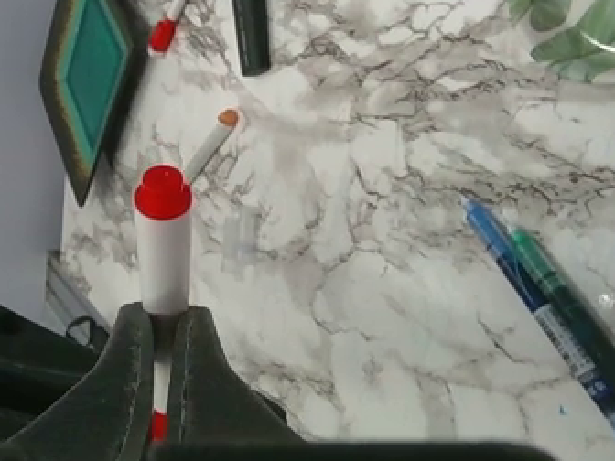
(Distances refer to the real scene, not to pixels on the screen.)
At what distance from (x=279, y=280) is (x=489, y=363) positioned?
170 millimetres

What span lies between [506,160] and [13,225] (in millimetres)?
697

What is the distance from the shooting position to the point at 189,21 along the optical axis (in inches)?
22.08

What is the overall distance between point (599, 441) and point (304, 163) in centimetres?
22.4

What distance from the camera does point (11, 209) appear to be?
2.784ft

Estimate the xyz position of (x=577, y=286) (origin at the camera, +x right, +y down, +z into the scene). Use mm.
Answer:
(105, 22, 300)

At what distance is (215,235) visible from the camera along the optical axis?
539mm

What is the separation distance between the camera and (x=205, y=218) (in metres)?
0.549

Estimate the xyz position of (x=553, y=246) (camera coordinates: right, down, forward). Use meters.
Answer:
(0.099, 0.006, 0.308)

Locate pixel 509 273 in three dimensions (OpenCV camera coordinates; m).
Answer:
(0.083, 0.018, 0.315)

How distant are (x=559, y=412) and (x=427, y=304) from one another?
8.1cm

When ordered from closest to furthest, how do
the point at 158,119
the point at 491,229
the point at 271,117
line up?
1. the point at 491,229
2. the point at 271,117
3. the point at 158,119

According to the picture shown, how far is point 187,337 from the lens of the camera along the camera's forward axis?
11.9 centimetres

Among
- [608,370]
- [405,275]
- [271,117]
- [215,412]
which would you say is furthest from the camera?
[271,117]

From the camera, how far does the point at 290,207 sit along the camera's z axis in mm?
456

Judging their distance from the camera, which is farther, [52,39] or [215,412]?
[52,39]

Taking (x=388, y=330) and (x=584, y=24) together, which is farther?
(x=388, y=330)

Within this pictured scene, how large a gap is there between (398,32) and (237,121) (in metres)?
0.163

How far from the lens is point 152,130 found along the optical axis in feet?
2.050

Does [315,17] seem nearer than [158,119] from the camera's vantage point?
Yes

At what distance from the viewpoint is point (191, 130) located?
0.565 meters

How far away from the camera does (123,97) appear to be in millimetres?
673

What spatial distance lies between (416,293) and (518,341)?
0.062 m
